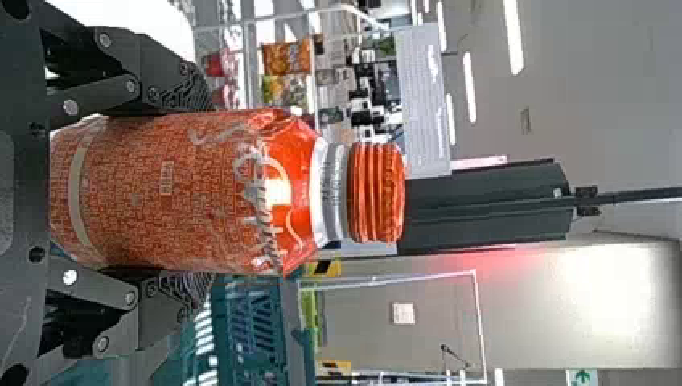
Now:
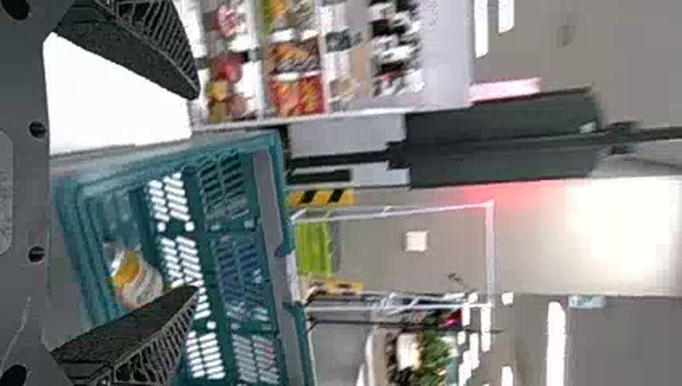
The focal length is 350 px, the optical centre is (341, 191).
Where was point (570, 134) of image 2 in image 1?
[544, 197]
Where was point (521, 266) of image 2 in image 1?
[512, 337]
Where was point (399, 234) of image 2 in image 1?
[386, 305]
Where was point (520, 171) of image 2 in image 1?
[502, 233]
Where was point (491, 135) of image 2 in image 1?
[472, 199]
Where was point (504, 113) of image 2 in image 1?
[482, 180]
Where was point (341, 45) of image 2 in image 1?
[334, 119]
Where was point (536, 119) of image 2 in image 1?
[511, 185]
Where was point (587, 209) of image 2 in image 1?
[568, 277]
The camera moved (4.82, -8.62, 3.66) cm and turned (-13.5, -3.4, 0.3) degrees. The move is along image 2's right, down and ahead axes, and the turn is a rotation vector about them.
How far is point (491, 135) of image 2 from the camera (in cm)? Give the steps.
In image 1: (472, 199)
Lens distortion: small
Corrected for the turn = (472, 199) rotated by (13.5, 3.4, -0.3) degrees = (500, 114)
Parallax in y = 114 − 135 = -21 px
Pixels from centre = 114 − 191 = -77 px
Depth = (focal length × move down − pixels from centre × move ahead) ÷ parallax = (350 × (-8.62) − (-77) × 3.66) ÷ (-21) = (-3017 − (-281.82)) ÷ (-21) = -2735.18 ÷ (-21) = 130.2 cm
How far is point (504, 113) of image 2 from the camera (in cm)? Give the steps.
In image 1: (482, 180)
Lens distortion: small
Corrected for the turn = (482, 180) rotated by (13.5, 3.4, -0.3) degrees = (512, 93)
Parallax in y = 93 − 113 = -20 px
Pixels from centre = 93 − 191 = -98 px
Depth = (focal length × move down − pixels from centre × move ahead) ÷ parallax = (350 × (-8.62) − (-98) × 3.66) ÷ (-20) = (-3017 − (-358.68)) ÷ (-20) = -2658.32 ÷ (-20) = 132.9 cm
